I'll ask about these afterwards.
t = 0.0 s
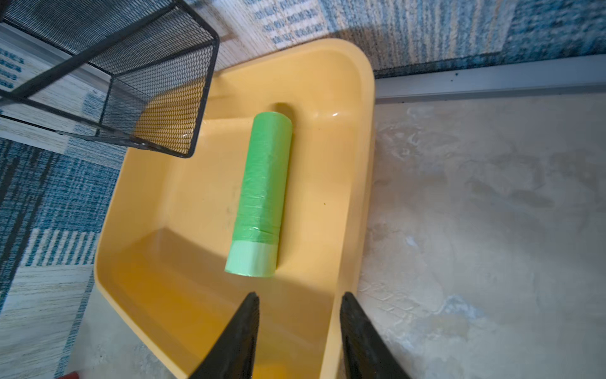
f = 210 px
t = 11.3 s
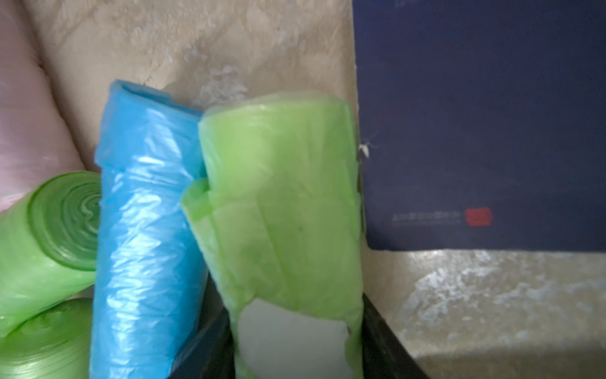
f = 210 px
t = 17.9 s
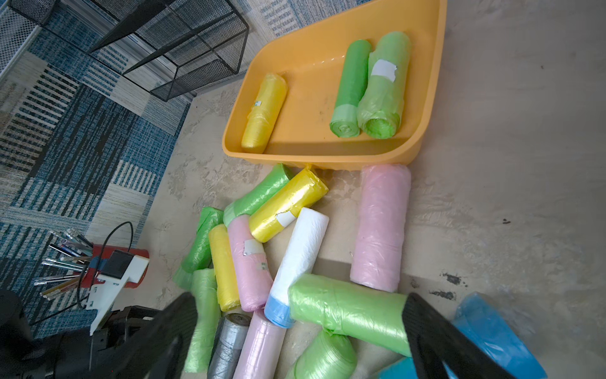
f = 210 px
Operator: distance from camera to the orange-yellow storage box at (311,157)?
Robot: That's 28.6cm.
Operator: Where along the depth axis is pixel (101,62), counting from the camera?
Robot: 60.1cm, roughly.
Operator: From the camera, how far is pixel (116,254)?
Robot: About 28.8cm from the camera.
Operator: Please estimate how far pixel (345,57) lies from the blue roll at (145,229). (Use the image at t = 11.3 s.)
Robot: I get 10.7cm.
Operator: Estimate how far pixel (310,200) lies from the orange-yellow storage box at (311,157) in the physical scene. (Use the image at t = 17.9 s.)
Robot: Looks like 6.2cm.
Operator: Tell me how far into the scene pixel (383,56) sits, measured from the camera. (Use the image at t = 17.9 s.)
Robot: 29.9cm or so.
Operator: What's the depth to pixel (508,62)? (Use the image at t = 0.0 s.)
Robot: 17.4cm.
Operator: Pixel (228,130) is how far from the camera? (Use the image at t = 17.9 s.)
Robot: I'd say 41.9cm.
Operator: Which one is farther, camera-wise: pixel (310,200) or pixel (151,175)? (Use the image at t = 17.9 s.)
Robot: That would be pixel (151,175).
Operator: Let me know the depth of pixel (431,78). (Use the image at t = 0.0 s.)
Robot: 19.7cm.
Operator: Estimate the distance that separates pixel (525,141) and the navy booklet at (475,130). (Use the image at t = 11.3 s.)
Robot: roughly 1.5cm
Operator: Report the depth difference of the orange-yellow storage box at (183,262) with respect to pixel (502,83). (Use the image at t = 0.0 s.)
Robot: 13.7cm, approximately.
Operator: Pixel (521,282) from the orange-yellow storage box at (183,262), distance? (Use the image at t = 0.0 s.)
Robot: Looks like 35.0cm.
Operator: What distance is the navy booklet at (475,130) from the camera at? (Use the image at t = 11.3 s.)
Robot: Estimated at 7.4cm.
